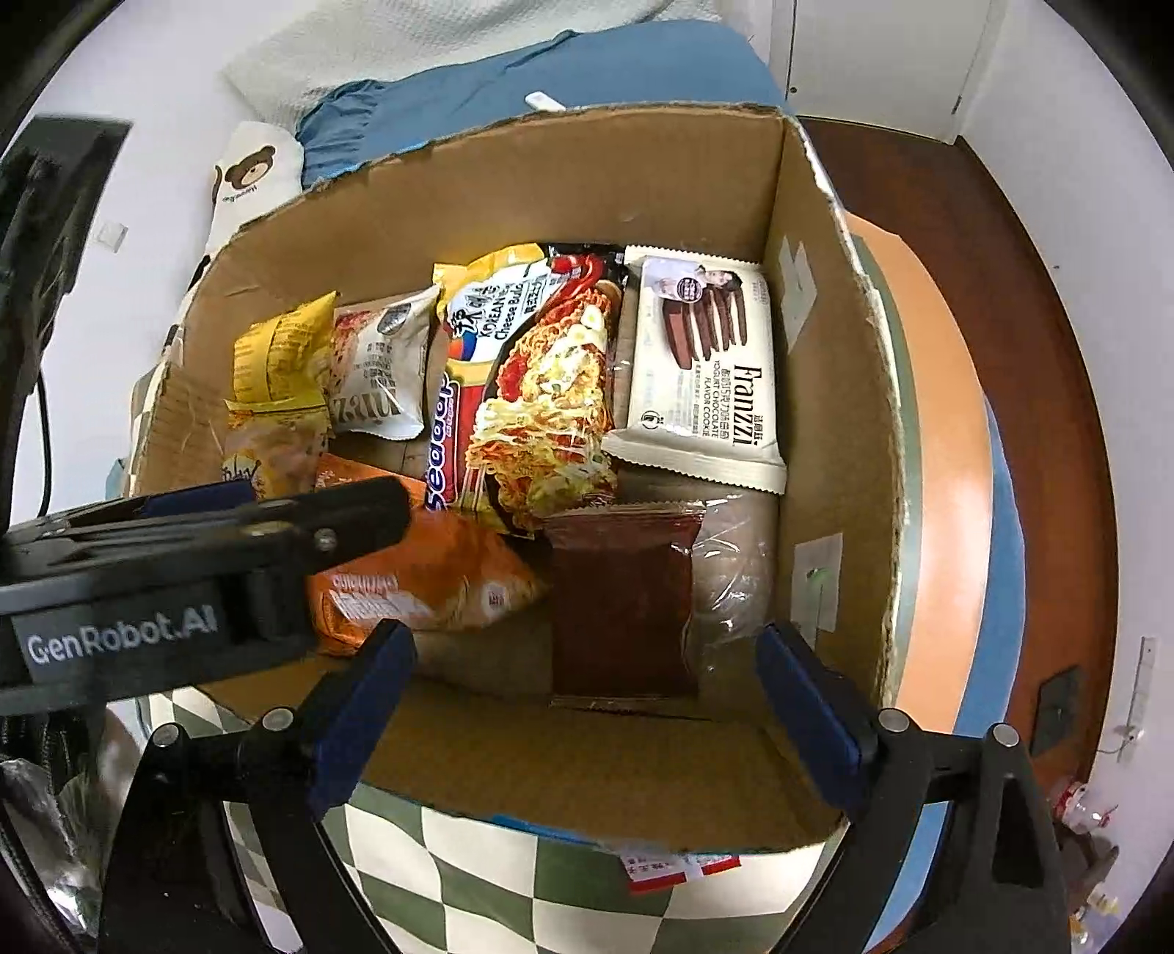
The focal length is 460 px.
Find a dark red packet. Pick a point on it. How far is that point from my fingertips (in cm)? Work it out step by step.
Where the fingertips would meet: at (584, 623), depth ≈ 12.9 cm
Dark red packet: at (624, 610), depth ≈ 17.3 cm
Ahead = object depth - fingertip depth = 17.3 - 12.9 = 4.4 cm
Right of the fingertips ≈ 1.6 cm
Down from the fingertips ≈ 0.7 cm
Distance = √(ahead² + right² + down²) = √(4.4² + 1.6² + 0.7²) = 4.7 cm
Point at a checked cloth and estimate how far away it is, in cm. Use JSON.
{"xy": [478, 881], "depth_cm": 20.0}
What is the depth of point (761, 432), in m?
0.168
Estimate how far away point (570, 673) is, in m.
0.183
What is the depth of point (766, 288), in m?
0.183
